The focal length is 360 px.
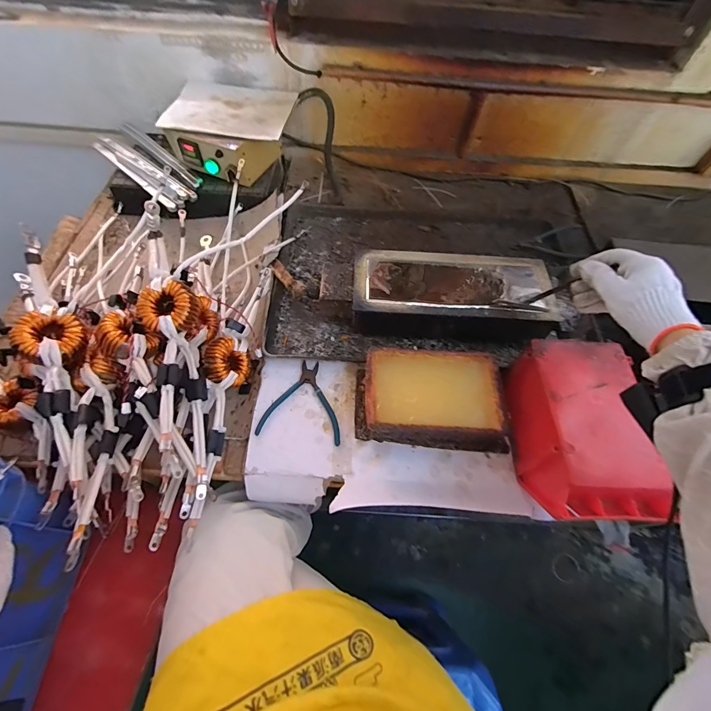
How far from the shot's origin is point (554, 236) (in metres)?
0.77

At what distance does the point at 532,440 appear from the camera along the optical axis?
1.616ft

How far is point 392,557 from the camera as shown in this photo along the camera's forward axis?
3.940 feet

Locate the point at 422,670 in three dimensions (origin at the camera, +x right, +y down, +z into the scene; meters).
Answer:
(0.078, 0.368, 0.416)

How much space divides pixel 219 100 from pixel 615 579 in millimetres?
1858

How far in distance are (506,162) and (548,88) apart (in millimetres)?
170

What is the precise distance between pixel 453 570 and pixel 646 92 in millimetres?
1394

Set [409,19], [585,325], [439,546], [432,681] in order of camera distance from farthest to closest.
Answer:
[439,546] → [409,19] → [585,325] → [432,681]

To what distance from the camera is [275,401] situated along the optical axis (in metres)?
0.57

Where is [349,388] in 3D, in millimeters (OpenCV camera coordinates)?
(-10, 55, 591)

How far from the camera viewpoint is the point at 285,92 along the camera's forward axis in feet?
2.73

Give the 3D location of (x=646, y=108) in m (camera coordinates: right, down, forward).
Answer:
(0.679, -0.576, 0.831)

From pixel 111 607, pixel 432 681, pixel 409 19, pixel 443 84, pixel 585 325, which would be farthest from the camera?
pixel 443 84

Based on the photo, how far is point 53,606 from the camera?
0.46m

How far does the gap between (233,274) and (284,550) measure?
498 mm

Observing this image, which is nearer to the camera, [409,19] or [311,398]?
[311,398]

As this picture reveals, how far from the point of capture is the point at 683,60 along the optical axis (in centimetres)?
76.4

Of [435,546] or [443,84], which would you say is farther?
[435,546]

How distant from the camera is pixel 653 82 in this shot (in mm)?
781

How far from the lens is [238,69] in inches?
31.22

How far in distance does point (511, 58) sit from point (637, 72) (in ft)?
0.86

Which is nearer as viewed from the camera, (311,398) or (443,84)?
(311,398)

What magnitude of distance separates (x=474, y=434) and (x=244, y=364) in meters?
0.37
